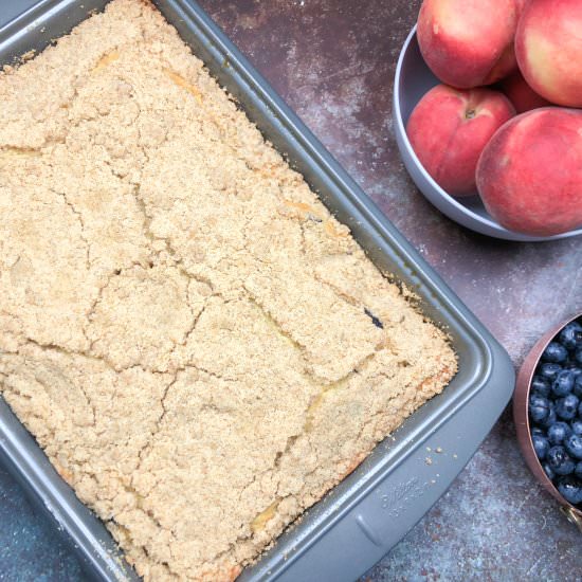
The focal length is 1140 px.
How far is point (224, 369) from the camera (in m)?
0.637
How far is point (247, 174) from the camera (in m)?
0.657
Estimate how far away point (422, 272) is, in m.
0.644
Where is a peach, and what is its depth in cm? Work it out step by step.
Pixel: (455, 132)
Edges: (434, 179), (476, 89)
Apparent span = sqrt((476 - 434)^2 + (179 - 89)^2) = 99 px
Real span: about 5.8 cm
Depth = focal length * real span / apparent span = 1140 * 5.8 / 99 = 66.8 cm
